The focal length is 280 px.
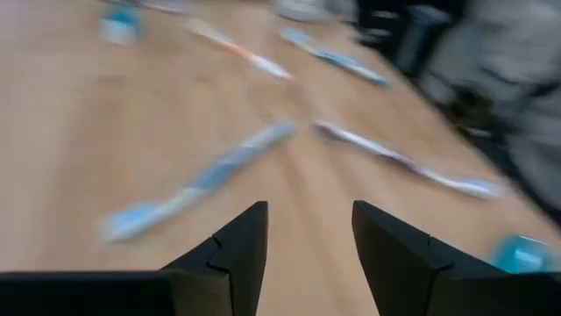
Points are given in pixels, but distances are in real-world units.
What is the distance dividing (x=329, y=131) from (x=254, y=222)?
23.9 cm

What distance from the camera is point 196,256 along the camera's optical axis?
0.211 ft

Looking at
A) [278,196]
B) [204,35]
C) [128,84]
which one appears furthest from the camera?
[204,35]

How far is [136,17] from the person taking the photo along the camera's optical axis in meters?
0.423

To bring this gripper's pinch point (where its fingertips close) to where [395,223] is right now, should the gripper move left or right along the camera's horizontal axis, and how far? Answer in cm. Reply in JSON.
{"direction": "right", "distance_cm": 2.3}

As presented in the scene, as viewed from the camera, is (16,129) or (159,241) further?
(16,129)

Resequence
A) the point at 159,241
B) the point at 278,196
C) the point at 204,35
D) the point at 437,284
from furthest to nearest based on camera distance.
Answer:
1. the point at 204,35
2. the point at 278,196
3. the point at 159,241
4. the point at 437,284

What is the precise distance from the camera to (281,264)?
0.201 meters

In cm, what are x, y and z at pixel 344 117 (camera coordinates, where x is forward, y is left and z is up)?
(33.6, -7.2, 5.1)

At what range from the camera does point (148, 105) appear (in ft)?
0.970

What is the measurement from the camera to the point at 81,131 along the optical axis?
0.843 feet

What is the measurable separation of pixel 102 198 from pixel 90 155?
49mm

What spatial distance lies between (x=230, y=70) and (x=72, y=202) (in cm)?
23.5

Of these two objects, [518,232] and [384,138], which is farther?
[384,138]

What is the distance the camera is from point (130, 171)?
0.235 meters

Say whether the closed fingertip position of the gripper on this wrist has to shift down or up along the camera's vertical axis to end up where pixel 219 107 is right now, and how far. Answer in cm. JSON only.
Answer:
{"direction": "up", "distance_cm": 7.7}

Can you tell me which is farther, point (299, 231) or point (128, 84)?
point (128, 84)

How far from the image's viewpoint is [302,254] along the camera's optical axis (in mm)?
208

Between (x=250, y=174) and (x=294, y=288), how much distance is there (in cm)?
10.3

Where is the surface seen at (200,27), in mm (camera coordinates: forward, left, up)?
(439, 128, 206)

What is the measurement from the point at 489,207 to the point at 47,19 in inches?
22.91

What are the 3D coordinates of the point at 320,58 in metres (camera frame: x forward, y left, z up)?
(0.433, -0.057, 0.156)

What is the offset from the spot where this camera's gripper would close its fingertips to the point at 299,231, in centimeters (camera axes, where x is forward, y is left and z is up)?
(11.1, -0.3, -3.6)

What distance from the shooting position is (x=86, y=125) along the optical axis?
0.860ft

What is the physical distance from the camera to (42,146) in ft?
0.782

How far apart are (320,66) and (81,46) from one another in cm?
31.3

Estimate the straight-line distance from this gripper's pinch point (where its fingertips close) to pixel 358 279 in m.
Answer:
0.121
